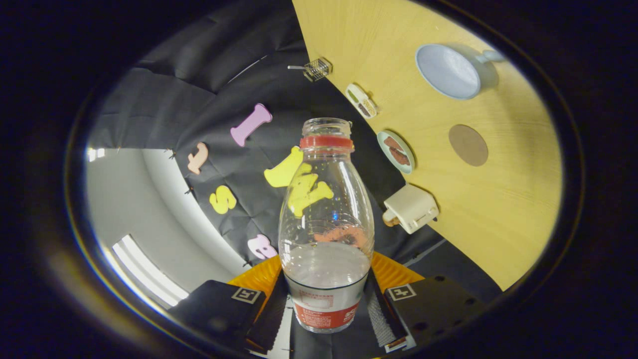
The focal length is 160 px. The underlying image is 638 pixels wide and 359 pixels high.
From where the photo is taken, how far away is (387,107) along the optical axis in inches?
15.95

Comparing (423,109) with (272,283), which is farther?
(423,109)

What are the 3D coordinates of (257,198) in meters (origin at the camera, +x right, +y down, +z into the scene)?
(-0.401, 0.088, 0.918)

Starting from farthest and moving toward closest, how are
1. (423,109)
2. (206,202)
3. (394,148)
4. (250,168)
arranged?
(206,202) → (250,168) → (394,148) → (423,109)

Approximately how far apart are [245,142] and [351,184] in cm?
92.4

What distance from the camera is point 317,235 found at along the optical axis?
0.271 feet

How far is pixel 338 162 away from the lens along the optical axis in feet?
0.297

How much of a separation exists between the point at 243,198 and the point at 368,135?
0.831 meters

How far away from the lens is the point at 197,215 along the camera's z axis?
112.4cm

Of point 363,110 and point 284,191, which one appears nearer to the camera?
point 363,110

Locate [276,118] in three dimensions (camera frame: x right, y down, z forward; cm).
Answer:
(-25.1, -40.5, 77.1)

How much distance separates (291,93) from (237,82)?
0.438 m

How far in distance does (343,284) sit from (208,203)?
1295mm

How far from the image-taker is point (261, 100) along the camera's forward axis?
754 mm

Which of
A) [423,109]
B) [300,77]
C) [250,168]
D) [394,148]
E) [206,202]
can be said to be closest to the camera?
[423,109]

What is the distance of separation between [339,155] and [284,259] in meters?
0.081

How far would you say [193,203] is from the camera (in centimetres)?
108.9

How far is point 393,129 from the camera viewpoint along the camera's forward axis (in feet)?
1.602

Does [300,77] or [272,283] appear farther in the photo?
[300,77]

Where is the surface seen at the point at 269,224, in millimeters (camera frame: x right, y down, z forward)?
(-339, 277, 952)

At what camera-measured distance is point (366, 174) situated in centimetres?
76.7

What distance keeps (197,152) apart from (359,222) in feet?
4.251

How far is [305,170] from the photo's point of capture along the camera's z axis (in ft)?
0.298
